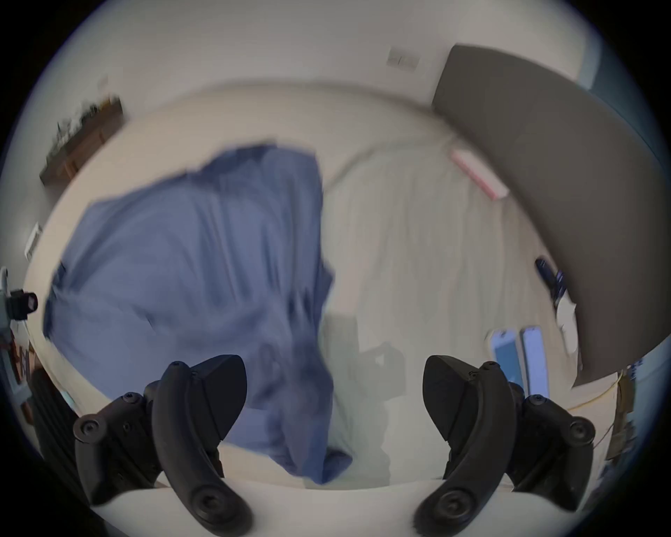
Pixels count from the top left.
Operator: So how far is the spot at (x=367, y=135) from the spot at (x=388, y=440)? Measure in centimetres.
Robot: Roughly 61.0 centimetres in a straight line.
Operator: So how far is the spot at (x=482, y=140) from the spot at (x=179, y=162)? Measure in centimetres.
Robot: Roughly 102.8 centimetres in a straight line.
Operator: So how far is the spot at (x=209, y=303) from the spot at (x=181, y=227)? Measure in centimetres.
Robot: Roughly 12.9 centimetres in a straight line.
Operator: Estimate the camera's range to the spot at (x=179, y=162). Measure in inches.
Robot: 12.5 inches.
